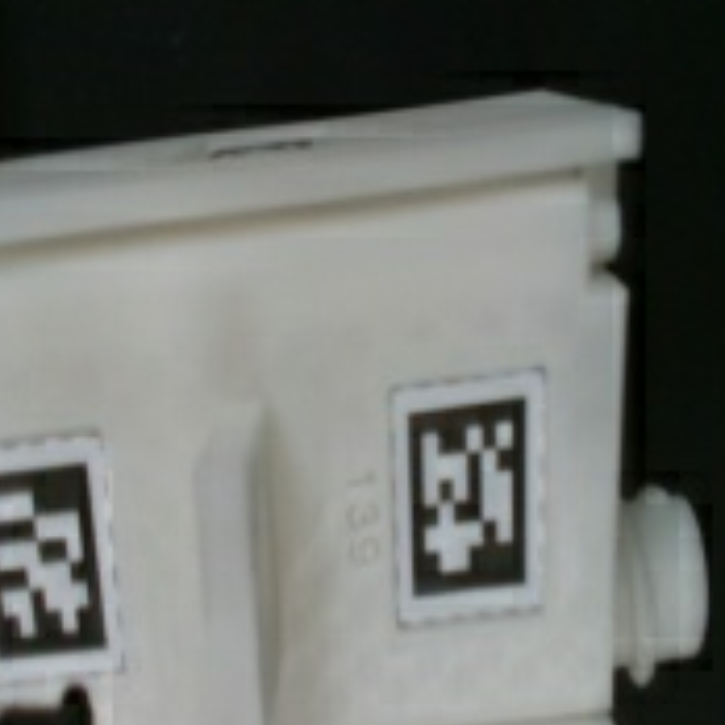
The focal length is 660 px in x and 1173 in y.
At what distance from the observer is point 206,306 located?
106mm

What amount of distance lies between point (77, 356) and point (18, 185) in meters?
0.02

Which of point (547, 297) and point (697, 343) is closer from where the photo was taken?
point (547, 297)

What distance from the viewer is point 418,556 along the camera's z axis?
0.371 feet

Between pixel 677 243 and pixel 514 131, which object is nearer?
pixel 514 131

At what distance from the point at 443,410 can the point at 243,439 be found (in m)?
0.03

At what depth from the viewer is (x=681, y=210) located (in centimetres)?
16.0

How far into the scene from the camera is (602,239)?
106 millimetres

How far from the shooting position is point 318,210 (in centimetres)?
10.4

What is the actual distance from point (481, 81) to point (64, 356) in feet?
0.32

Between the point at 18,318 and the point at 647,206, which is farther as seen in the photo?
the point at 647,206

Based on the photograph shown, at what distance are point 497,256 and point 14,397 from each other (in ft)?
0.26

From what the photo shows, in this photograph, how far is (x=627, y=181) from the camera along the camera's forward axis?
0.16 m

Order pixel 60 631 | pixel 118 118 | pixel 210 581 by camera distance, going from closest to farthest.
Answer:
pixel 210 581 → pixel 60 631 → pixel 118 118

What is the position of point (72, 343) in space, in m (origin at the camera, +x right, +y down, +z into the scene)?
(-0.046, -0.002, 0.108)

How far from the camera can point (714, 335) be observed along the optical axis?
16.5cm

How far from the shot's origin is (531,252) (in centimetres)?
10.4

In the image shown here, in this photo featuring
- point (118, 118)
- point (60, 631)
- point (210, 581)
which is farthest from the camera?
point (118, 118)

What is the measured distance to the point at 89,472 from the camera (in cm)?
11.2

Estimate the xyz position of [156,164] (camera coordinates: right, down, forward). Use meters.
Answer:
(-0.037, -0.020, 0.122)

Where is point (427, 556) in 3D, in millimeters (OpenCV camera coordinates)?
(11, 19, 113)

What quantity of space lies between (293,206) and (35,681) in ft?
0.22

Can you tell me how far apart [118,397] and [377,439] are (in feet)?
0.14
